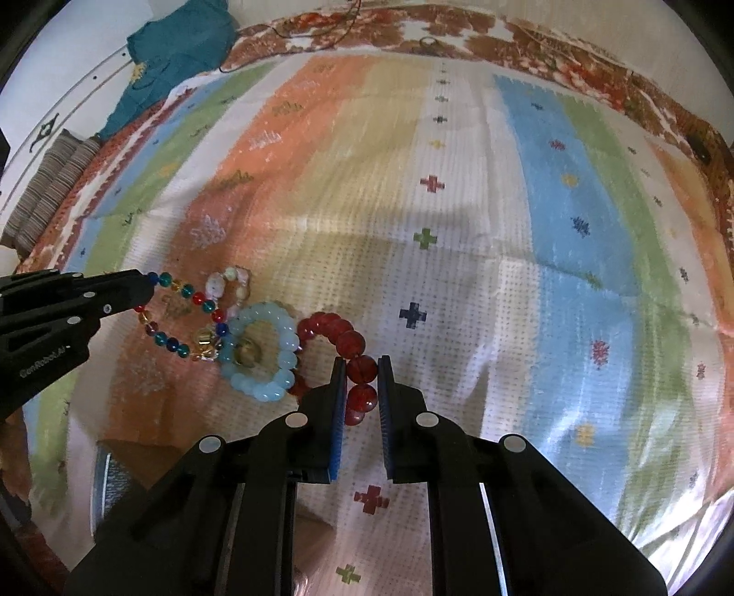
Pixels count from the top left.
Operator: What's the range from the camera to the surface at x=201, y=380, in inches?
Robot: The camera is 6.7 inches from the surface at x=201, y=380.
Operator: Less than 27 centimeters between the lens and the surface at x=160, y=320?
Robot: Yes
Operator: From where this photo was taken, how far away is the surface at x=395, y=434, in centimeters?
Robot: The depth is 7.6 centimeters.
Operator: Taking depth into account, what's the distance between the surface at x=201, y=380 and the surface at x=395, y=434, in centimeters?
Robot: roughly 15.9 centimeters
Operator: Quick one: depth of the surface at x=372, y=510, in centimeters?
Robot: Depth: 12.9 centimeters.
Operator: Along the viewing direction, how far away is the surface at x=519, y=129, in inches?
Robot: It's roughly 9.7 inches from the lens.
